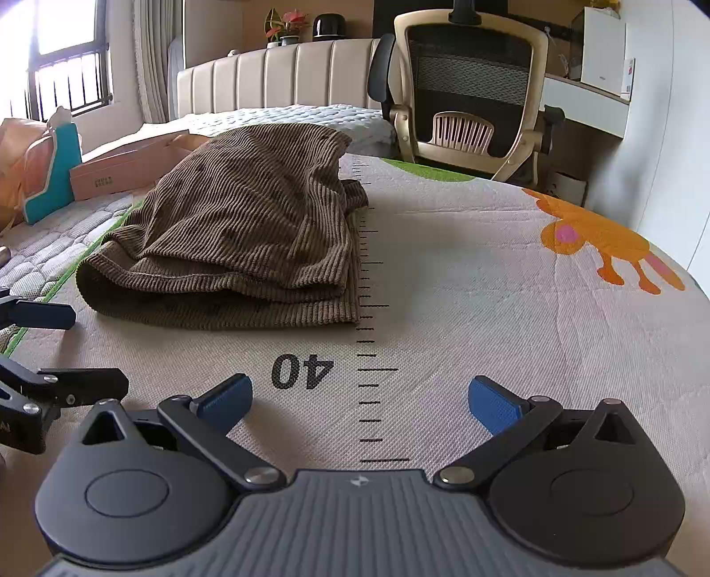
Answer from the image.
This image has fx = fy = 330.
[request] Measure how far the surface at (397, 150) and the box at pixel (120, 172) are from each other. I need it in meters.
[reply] 0.845
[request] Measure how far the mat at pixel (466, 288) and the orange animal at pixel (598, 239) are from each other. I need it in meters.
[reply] 0.196
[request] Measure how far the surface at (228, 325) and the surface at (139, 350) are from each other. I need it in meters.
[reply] 0.060
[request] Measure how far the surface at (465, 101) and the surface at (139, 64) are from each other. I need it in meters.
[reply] 2.611
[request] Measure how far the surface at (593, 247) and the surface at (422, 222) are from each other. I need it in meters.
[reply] 0.174
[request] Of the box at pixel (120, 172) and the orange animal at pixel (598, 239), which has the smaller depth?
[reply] orange animal
